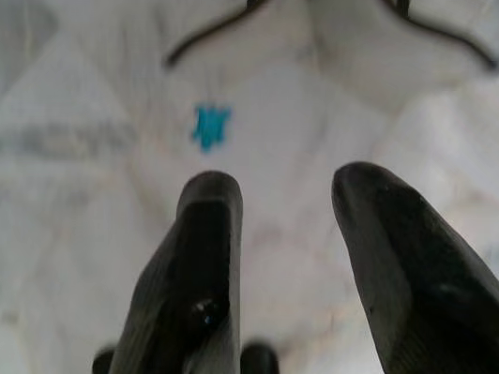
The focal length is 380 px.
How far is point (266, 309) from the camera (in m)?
0.651
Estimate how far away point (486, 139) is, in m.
0.667
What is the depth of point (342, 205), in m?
0.094
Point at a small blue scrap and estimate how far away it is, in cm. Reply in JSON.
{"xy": [212, 118], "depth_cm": 71.6}
